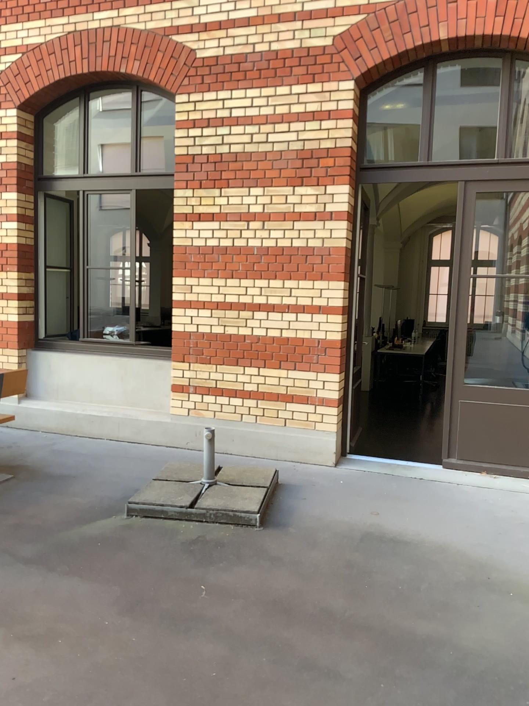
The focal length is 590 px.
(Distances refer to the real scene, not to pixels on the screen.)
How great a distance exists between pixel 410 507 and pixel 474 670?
1713 mm

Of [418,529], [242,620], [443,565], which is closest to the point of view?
[242,620]

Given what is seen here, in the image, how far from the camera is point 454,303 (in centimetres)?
483

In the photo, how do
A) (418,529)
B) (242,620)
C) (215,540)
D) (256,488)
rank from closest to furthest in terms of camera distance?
1. (242,620)
2. (215,540)
3. (418,529)
4. (256,488)

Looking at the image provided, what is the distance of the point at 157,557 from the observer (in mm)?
3137

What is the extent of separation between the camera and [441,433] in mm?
4938

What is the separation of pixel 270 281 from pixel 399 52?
204 cm

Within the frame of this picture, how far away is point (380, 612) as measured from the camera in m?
2.67

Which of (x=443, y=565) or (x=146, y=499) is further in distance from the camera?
(x=146, y=499)

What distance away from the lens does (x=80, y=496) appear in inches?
157

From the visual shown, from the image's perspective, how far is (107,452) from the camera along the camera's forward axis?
195 inches

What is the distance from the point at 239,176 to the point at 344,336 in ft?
5.34

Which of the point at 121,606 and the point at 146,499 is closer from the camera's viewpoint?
the point at 121,606

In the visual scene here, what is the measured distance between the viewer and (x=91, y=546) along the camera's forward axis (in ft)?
10.6

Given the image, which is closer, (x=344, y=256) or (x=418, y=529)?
(x=418, y=529)

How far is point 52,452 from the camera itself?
4844 mm

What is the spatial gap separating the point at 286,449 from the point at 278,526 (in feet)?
4.44

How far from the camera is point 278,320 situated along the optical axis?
16.3ft

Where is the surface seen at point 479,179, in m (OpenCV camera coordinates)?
(1.70, -1.36, 4.65)

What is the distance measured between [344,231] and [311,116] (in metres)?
0.97

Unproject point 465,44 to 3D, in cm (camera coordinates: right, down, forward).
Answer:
(151, -231, 442)

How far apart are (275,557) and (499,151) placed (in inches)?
137

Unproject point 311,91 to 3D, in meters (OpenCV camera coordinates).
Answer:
(0.37, -2.09, 4.72)
